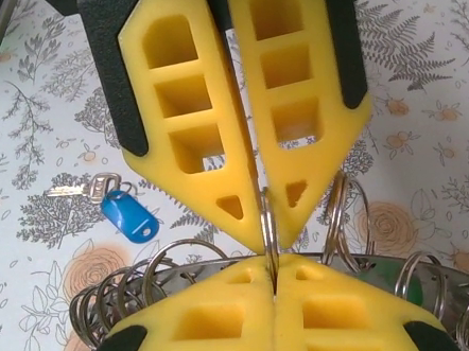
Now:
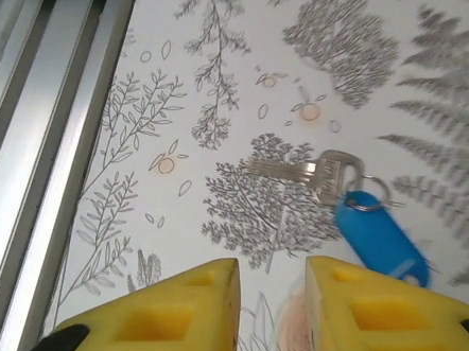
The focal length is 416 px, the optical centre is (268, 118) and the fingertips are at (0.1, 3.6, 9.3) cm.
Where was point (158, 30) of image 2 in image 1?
out of view
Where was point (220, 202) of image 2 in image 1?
[29, 217]
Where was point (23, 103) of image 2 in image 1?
out of view
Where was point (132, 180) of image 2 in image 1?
out of view
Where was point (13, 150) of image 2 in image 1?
out of view
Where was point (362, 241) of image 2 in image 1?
[118, 217]
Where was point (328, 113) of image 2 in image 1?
[100, 155]
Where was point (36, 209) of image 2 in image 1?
out of view
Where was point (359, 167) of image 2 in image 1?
[117, 178]
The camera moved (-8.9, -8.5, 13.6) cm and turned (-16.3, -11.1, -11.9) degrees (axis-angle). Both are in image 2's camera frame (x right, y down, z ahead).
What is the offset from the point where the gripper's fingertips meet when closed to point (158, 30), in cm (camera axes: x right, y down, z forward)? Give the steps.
Same point in image 1: out of view, so can't triangulate
Depth ≈ 22.4 cm
Right of the camera = (x - centre x) * depth / focal length = (158 - 268) * 22.4 / 416 = -5.9 cm
Down from the camera = (y - centre y) * depth / focal length = (30 - 118) * 22.4 / 416 = -4.7 cm
Offset = (right, down, depth) - fingertips = (-5.9, -4.7, 22.4) - (0.1, 3.6, 9.3) = (-6.0, -8.3, 13.1) cm
If I closed now, would that point be between the fingertips? no
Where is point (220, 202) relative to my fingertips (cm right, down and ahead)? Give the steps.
Same point in image 1: (29, 217)
Lens distortion: small
Without the rotation = (29, 217) rotated by (16.3, 11.1, 11.9) degrees = (126, 56)
Parallax in y = 56 - 202 = -146 px
Pixels from centre = 56 - 118 = -62 px
Depth = (focal length * move down - pixels from centre * move ahead) / parallax = (416 * (-8.5) - (-62) * 13.6) / (-146) = (-3536 - (-843.2)) / (-146) = -2692.8 / (-146) = 18.4 cm
Right of the camera = (x - centre x) * depth / focal length = (220 - 268) * 18.4 / 416 = -2.1 cm
Down from the camera = (y - centre y) * depth / focal length = (202 - 118) * 18.4 / 416 = 3.7 cm
Offset = (right, down, depth) - fingertips = (-2.1, 3.7, 18.4) - (0.1, 3.6, 9.3) = (-2.2, 0.1, 9.1) cm
If I closed now, would that point be between the fingertips? no
